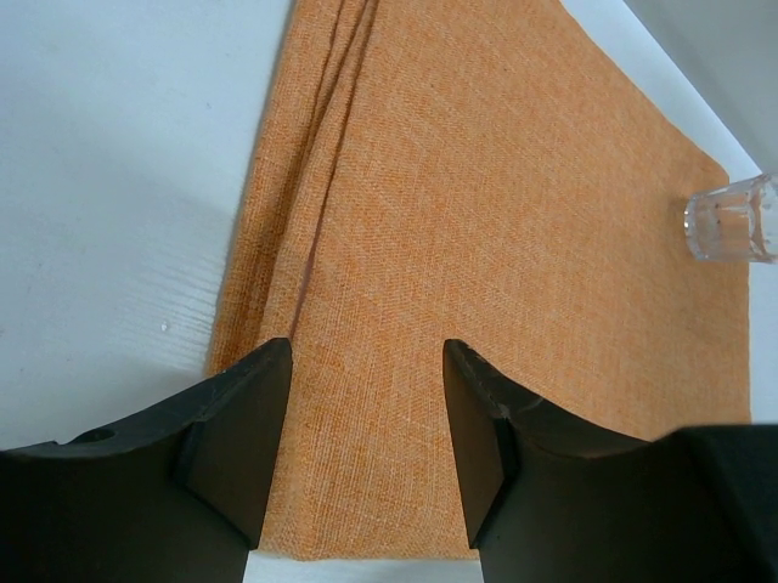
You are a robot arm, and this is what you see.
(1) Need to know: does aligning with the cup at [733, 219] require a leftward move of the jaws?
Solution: No.
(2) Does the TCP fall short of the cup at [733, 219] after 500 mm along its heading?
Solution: No.
